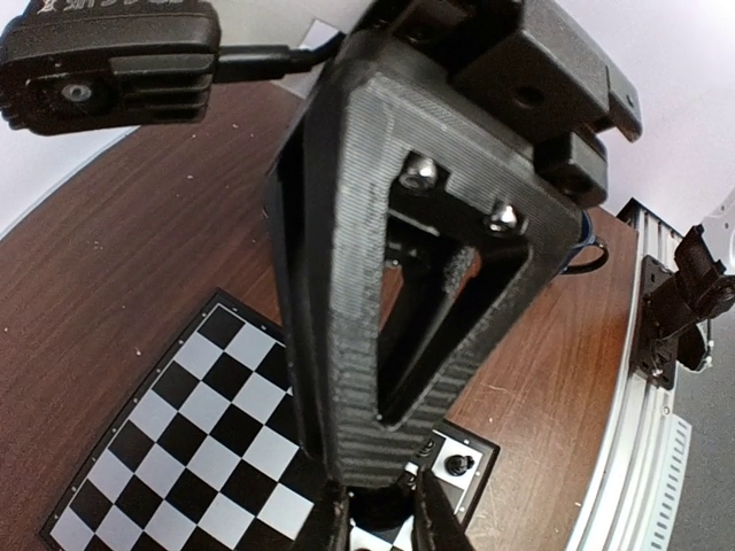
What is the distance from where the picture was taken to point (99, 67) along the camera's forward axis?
5.5cm

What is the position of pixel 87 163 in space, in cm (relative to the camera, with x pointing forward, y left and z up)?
(40.7, 39.6, 16.8)

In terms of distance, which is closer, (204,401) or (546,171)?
(546,171)

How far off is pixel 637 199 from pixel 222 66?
2.154ft

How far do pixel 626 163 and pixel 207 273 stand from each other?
1.951ft

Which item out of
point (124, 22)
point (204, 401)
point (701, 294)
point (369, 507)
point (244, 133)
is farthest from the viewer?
point (244, 133)

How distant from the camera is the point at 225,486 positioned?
241mm

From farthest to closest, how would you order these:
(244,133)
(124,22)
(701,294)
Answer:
(244,133) → (701,294) → (124,22)

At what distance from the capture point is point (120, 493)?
0.719ft

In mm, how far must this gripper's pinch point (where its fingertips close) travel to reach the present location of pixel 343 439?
32

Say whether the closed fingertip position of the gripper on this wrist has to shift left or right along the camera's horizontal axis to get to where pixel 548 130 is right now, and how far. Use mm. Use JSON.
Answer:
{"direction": "right", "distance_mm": 35}

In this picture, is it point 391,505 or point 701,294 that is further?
point 701,294

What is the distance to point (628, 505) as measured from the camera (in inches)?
11.07

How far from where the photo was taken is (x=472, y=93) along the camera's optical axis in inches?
2.61

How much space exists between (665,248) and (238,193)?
618 mm

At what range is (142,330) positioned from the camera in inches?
12.14

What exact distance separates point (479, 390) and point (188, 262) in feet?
1.00

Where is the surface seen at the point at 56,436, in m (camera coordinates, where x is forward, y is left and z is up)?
(0.239, 0.280, -0.131)

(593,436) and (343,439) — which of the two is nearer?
(343,439)

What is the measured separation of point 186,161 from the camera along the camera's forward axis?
429mm

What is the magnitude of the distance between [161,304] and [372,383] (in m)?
0.32

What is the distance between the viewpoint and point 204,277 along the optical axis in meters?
0.35

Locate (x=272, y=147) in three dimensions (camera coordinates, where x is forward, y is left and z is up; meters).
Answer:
(0.460, 0.135, 0.178)

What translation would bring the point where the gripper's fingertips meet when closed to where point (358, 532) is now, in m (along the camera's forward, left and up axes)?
(0.146, 0.015, -0.123)

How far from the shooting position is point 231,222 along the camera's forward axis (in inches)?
15.27

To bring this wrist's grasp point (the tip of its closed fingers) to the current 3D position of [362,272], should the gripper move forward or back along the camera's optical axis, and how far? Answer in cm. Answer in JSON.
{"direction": "back", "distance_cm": 2.6}

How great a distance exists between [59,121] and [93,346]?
1.000 ft
